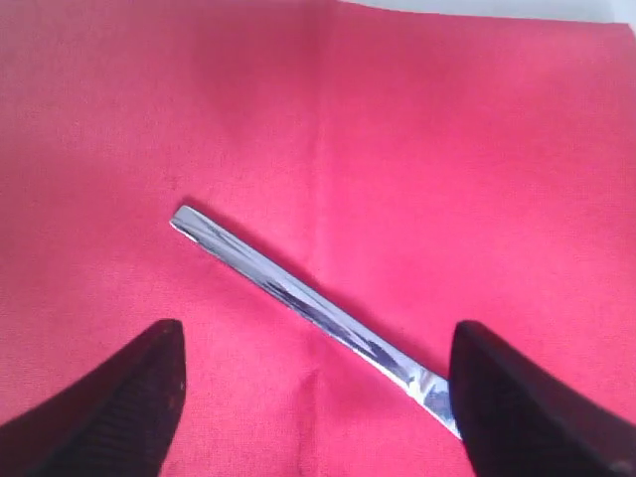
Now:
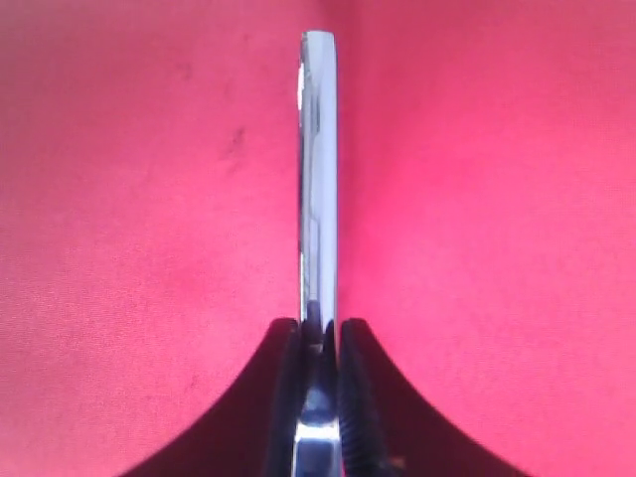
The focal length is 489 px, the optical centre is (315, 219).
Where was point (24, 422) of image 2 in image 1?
out of view
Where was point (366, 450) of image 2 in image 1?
on the gripper
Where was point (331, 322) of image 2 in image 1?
moved
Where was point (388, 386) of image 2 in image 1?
on the gripper
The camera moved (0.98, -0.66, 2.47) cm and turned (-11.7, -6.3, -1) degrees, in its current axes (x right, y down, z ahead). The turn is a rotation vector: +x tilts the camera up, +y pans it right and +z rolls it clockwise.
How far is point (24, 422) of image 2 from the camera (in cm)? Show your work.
Same point in image 1: out of view, so can't triangulate
Depth by eye: about 15.4 cm
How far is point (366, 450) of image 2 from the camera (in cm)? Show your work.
Same point in image 1: it moves with the camera, so can't triangulate
Depth by eye: about 6.9 cm
